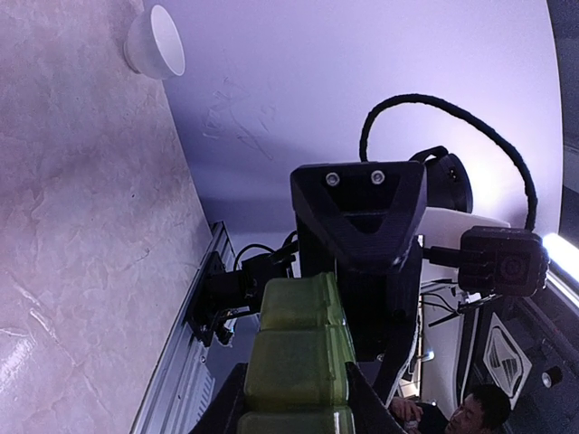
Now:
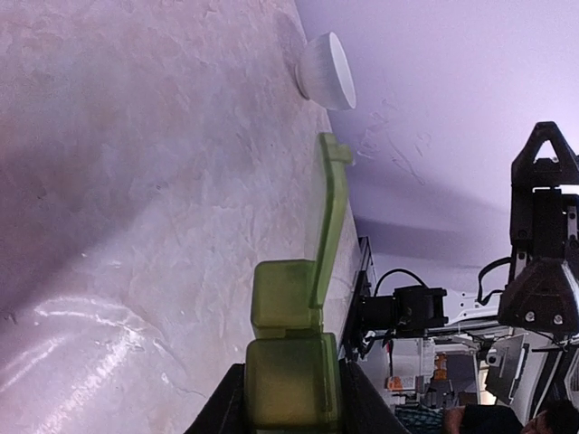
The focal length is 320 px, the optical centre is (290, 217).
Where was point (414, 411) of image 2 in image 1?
hidden
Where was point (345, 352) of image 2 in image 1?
[191, 330]
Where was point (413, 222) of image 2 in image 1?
[267, 200]
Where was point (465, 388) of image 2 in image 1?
hidden
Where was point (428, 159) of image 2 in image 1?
[274, 133]
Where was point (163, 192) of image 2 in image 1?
out of view
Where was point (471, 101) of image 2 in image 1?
[315, 71]
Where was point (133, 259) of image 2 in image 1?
out of view
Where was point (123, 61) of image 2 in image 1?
out of view
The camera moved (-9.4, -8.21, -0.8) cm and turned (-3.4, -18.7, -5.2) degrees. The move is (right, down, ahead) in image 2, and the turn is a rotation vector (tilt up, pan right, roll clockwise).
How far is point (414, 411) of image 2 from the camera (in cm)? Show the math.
Same point in image 1: hidden, so can't triangulate
Estimated depth ~ 268.6 cm
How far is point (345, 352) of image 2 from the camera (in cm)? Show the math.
Same point in image 1: (191, 330)
Lens distortion: too large to triangulate
Estimated depth ~ 46.6 cm
